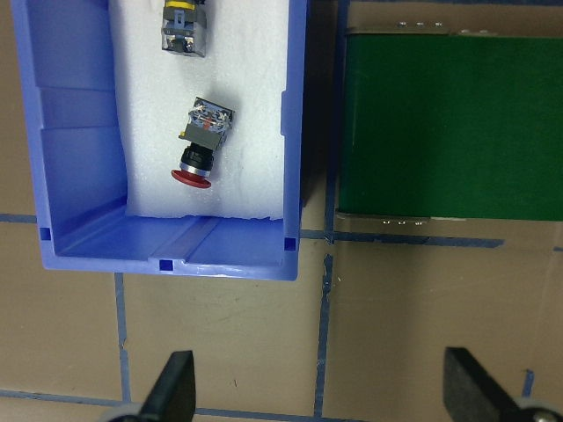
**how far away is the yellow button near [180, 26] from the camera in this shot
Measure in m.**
Around 0.340 meters.

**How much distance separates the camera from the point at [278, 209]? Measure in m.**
Around 0.403 meters.

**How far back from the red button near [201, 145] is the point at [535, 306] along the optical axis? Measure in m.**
Around 0.080 meters.

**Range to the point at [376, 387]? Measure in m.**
Around 0.481 meters.

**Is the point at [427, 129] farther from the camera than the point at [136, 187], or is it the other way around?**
The point at [136, 187].

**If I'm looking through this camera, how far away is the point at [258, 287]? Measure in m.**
Around 0.460 meters.

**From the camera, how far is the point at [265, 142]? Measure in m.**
Around 0.390 meters.

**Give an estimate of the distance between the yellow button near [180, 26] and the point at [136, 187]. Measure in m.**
Around 0.159 meters.

